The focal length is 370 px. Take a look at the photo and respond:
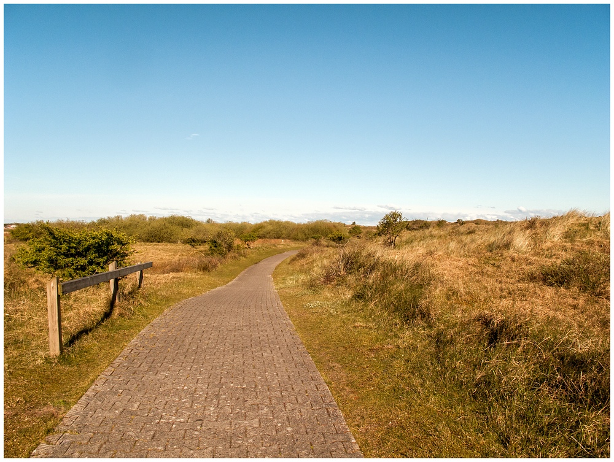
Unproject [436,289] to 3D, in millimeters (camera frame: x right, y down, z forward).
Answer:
(3051, 1392, 8766)

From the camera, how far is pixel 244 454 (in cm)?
337

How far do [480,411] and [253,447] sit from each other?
2.55 m

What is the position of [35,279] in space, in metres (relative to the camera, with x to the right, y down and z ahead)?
(-9.37, 1.67, 12.80)

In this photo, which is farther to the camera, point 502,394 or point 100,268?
point 100,268

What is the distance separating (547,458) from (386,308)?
556cm

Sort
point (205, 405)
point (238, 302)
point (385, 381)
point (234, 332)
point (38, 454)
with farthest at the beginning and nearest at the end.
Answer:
point (238, 302), point (234, 332), point (385, 381), point (205, 405), point (38, 454)

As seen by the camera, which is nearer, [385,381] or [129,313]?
[385,381]

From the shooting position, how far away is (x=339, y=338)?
7.46 metres

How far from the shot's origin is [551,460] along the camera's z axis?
3297 mm

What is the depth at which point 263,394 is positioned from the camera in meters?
4.70

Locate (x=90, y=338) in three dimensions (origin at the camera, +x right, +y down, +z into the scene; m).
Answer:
(-3.92, 1.95, 6.73)

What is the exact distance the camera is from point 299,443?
11.8 feet

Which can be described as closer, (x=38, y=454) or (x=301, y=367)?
(x=38, y=454)

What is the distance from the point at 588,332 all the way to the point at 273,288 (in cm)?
1242

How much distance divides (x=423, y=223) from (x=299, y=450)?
37.3 m

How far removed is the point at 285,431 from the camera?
3803 millimetres

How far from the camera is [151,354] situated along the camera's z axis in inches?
240

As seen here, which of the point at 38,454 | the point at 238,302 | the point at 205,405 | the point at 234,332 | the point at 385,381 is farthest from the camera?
the point at 238,302

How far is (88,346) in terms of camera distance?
636cm

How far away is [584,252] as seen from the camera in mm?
10266

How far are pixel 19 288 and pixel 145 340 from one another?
7.10 metres

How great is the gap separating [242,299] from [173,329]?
5.01 m
